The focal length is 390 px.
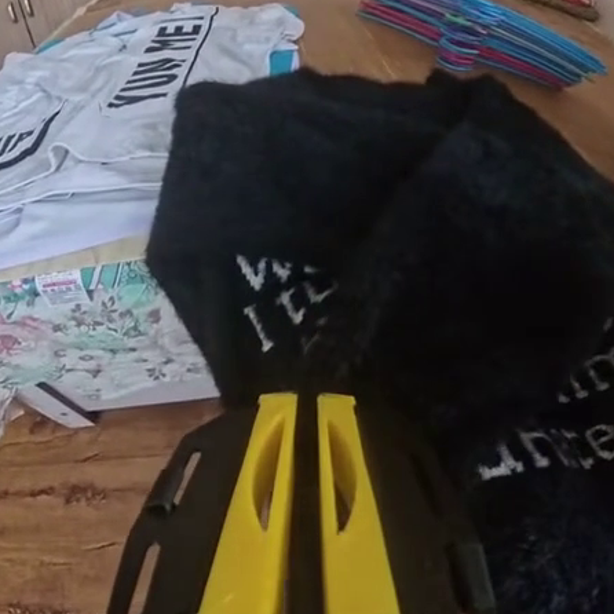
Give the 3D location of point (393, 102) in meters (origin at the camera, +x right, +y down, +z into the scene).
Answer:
(0.111, -0.276, 0.485)

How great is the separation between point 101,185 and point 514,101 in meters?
0.553

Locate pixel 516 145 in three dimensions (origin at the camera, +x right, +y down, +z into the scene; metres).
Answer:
(0.241, -0.200, 0.408)

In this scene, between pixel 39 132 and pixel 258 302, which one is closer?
pixel 258 302

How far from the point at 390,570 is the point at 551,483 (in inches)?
6.63

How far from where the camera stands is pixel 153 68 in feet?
1.930

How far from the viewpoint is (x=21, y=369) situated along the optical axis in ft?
1.549

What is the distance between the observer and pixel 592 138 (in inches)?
23.78

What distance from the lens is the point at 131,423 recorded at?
0.843 metres

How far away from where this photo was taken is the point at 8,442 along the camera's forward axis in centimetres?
79.2

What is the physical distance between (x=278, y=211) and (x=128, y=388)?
42.1 cm

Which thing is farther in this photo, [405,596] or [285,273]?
[285,273]

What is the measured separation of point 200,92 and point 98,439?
2.558 ft

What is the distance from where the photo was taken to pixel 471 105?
19.53 inches

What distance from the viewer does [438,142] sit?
394mm

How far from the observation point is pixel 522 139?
430 millimetres

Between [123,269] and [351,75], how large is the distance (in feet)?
1.402

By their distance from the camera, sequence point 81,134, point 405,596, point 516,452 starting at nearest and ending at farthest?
point 405,596
point 516,452
point 81,134

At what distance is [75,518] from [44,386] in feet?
1.141

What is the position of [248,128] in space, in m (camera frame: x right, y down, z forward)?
(-0.059, -0.186, 0.386)

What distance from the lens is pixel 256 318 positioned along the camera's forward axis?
1.155 ft

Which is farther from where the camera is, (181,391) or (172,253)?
(181,391)

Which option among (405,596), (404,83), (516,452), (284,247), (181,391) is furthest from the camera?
(181,391)
